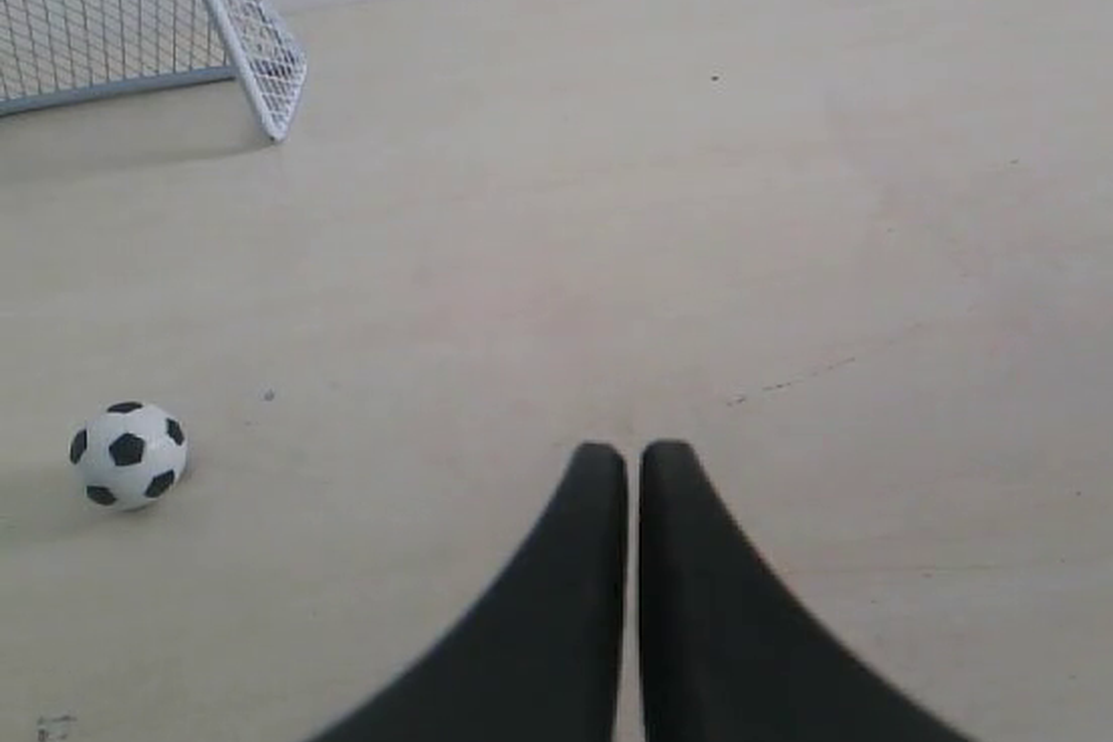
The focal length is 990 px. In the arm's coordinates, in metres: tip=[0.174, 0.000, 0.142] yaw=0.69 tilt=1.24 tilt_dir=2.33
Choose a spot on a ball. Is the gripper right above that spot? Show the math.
Ball: at (132, 454)
Going straight down, the gripper lands: below the image
Offset right in the image: about -0.186 m
Offset up in the image: about 0.135 m
Image right, in the arm's axes = (cos(yaw), sin(yaw)) = (cos(0.69), sin(0.69)) = (0.771, 0.637)
Image up, in the arm's axes = (-sin(yaw), cos(yaw)) = (-0.637, 0.771)
Move = offset right * image right + offset up * image up = -0.186 * (0.771, 0.637) + 0.135 * (-0.637, 0.771) = (-0.229, -0.014) m
New position = tip + move = (0.174, 0.000) + (-0.229, -0.014) = (-0.055, -0.014) m
Distance to move = sqrt((-0.229)^2 + (-0.014)^2) = 0.229 m
Lined up (within 0.02 m)? 0.229 >= 0.02, so no
